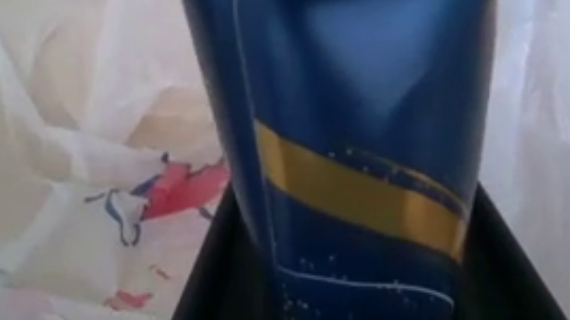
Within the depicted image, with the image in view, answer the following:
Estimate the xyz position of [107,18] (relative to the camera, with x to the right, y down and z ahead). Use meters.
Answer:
(-0.069, -0.054, 0.273)

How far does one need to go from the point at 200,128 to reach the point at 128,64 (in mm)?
38

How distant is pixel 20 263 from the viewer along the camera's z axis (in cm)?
21.5

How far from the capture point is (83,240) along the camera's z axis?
224 millimetres

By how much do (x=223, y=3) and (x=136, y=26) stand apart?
226 millimetres

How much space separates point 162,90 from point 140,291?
3.82 inches

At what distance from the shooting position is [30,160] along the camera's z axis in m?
0.247

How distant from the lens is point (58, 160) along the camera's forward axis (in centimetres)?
25.0

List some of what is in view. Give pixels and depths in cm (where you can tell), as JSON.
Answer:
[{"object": "bag", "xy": [5, 70], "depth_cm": 26.2}, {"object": "pouch", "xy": [333, 94]}]

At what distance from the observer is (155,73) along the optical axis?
0.906 ft

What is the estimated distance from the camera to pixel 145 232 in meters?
0.229

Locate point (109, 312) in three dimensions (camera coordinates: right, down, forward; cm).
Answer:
(-5.0, 4.4, 19.7)

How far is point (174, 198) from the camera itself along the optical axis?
9.50 inches

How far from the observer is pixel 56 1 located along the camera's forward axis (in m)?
0.265
